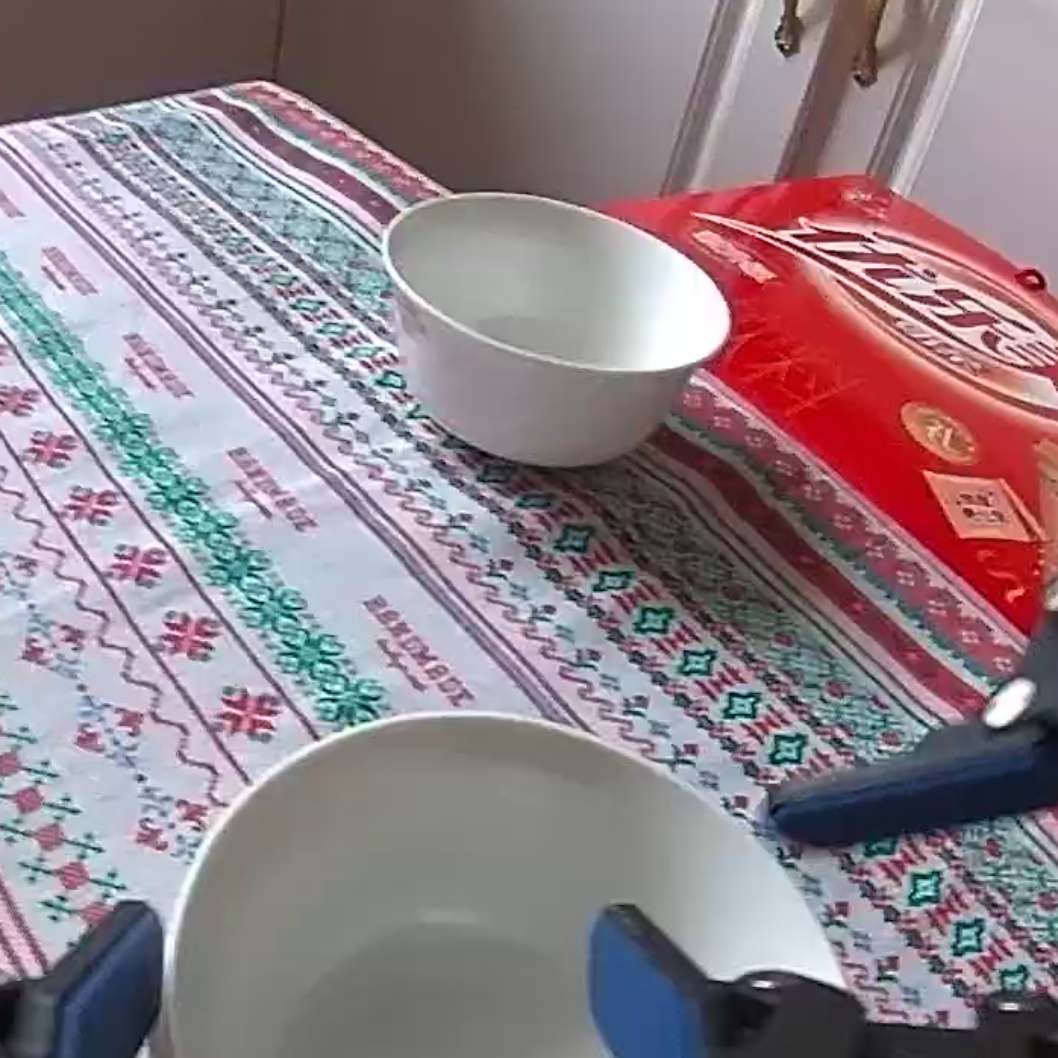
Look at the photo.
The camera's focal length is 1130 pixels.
gripper aperture needed for the small white bowl located at [554, 325]? Use cm. Reply in plain English.

Looks like 8.8 cm.

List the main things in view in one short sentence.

There are two white bowls, a patterned tablecloth, a shiny red package, and black and blue gripper parts.

For this image, determine the depth of the small white bowl located at [554, 325]. Use cm. Reply in plain English.

38.2 cm or so.

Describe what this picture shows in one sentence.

A gripper with blue pads is at a white bowl on a table with a patterned cloth, with another white bowl and a red package further back.

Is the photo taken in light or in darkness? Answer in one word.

Light

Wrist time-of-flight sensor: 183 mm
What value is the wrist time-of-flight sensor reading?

183 mm

